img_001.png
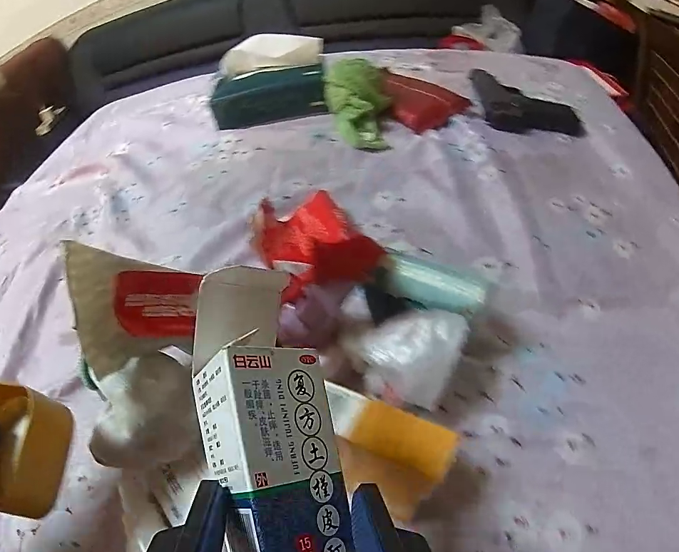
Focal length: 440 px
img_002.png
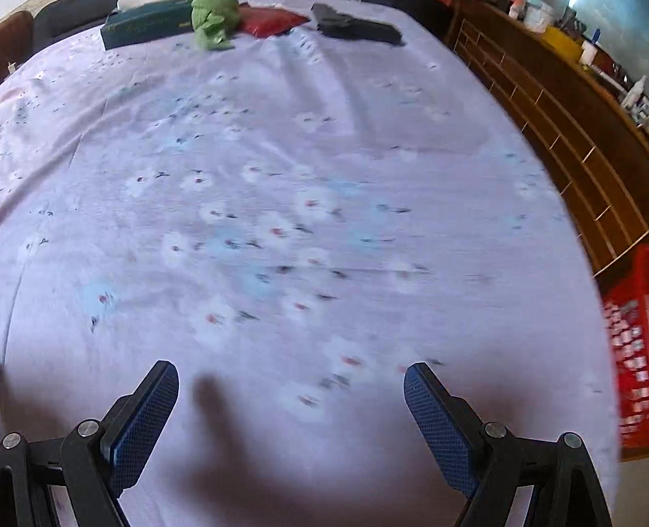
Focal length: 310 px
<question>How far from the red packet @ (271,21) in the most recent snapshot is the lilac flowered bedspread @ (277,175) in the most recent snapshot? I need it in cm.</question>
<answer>Around 30.0 cm</answer>
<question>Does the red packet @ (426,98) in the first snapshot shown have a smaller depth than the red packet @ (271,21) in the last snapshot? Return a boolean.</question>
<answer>False</answer>
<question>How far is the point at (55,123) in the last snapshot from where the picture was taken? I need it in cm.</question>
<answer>Around 20.1 cm</answer>
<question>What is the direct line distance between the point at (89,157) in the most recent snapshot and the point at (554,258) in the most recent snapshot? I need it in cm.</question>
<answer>Around 36.3 cm</answer>
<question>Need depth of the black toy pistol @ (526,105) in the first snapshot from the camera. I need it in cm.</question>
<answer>Around 44.4 cm</answer>
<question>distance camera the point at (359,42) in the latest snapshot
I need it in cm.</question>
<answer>Around 33.1 cm</answer>
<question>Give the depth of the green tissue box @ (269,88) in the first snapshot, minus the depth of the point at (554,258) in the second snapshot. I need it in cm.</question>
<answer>30.5 cm</answer>
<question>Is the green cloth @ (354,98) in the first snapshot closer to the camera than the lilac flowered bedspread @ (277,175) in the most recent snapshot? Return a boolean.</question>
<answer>False</answer>
